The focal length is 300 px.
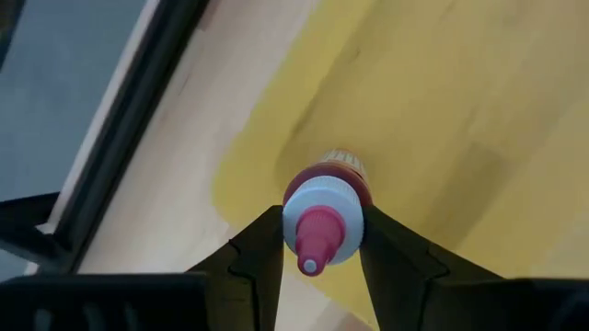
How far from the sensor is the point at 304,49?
0.191 m

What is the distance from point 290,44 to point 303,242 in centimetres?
15.0

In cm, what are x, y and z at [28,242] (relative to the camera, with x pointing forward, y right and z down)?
(21.3, -19.4, 5.3)

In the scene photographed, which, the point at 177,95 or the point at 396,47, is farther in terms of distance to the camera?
the point at 177,95

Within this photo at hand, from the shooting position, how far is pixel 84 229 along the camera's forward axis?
0.225m

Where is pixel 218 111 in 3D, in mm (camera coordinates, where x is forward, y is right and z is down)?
(208, -55, -40)

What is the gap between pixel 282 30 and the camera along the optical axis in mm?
192

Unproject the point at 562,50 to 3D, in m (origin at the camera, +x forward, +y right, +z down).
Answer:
(0.161, 0.145, -0.065)

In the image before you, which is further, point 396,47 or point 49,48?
point 49,48

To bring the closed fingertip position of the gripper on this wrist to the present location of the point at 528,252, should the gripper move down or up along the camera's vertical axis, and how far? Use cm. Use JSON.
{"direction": "down", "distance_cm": 3.0}

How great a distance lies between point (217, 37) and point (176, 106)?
5.7 centimetres

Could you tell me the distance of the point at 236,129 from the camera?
206mm

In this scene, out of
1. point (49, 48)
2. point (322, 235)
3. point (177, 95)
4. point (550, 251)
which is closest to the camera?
point (322, 235)

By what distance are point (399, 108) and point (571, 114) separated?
0.299 ft

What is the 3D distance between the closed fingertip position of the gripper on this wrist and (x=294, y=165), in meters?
0.092

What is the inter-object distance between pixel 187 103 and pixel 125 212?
0.333 feet

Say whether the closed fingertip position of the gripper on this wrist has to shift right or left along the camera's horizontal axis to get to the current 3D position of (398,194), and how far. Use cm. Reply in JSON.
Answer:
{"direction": "right", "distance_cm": 5.3}

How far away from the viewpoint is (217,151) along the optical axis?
0.692 feet

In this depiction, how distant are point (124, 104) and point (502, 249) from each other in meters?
0.262

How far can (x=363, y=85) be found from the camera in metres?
0.185

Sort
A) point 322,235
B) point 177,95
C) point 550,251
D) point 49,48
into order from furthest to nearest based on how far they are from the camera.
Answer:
point 49,48 > point 177,95 > point 550,251 > point 322,235

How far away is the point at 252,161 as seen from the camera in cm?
20.6

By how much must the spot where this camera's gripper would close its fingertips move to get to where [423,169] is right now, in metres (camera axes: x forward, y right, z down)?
(0.072, 0.067, -0.019)

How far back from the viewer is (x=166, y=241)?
0.228m

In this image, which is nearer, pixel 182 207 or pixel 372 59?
pixel 372 59

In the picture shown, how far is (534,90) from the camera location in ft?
0.543

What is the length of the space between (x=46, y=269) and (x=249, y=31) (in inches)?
9.03
